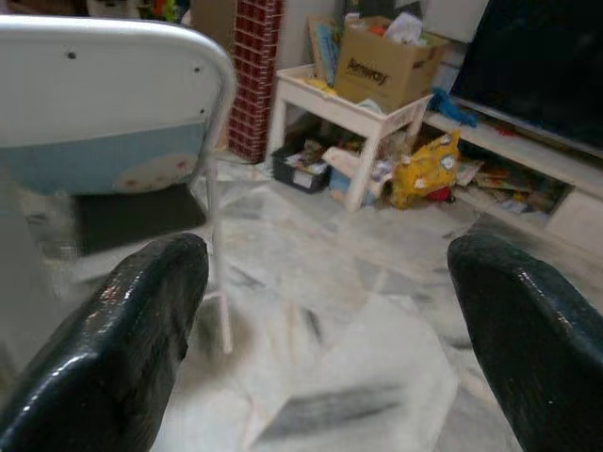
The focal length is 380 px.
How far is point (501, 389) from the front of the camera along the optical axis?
0.08 m

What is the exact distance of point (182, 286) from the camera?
8.4cm

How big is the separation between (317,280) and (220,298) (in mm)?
397

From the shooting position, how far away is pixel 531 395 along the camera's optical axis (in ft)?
0.22

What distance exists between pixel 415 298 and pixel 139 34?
1037 mm

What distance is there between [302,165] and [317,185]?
0.388 ft

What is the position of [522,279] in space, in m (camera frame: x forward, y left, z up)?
(0.071, -0.041, -0.011)

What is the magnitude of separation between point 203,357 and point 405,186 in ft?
3.17

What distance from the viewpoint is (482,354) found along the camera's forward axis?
84 millimetres

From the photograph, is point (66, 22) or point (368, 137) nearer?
point (66, 22)

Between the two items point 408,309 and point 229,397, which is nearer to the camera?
point 229,397

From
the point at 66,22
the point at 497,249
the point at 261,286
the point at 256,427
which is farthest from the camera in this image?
the point at 261,286

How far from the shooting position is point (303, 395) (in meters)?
0.89

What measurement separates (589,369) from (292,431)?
88.7 cm

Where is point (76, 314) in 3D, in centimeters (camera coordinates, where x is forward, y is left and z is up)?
(6.3, 3.7, -1.5)

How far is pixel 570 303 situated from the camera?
0.209 ft

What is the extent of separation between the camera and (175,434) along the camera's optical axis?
78.9 centimetres

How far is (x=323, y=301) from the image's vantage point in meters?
1.12

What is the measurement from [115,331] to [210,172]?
709 millimetres

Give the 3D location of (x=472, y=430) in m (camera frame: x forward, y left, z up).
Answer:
(0.887, -0.398, -0.487)

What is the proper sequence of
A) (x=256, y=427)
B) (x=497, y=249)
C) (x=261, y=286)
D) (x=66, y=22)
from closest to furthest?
(x=497, y=249)
(x=66, y=22)
(x=256, y=427)
(x=261, y=286)

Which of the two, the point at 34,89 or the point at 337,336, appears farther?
the point at 337,336

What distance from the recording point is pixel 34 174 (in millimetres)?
568
